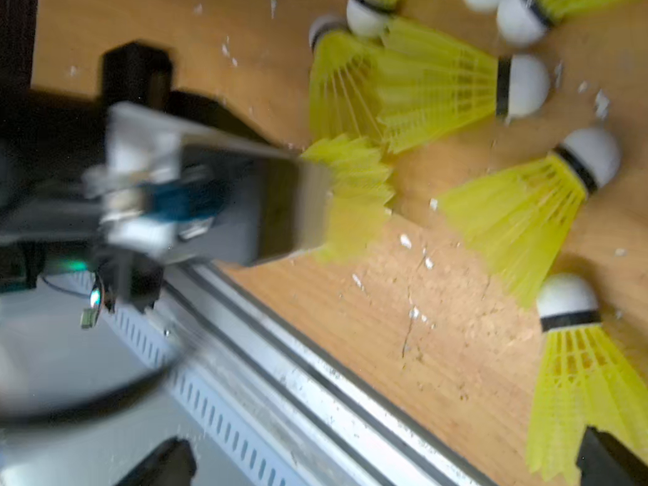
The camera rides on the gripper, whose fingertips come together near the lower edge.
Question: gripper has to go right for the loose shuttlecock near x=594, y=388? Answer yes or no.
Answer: yes

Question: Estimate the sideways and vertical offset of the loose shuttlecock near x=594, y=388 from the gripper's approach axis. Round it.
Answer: 9 cm to the right, 5 cm down

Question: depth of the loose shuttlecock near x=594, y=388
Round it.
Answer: around 18 cm

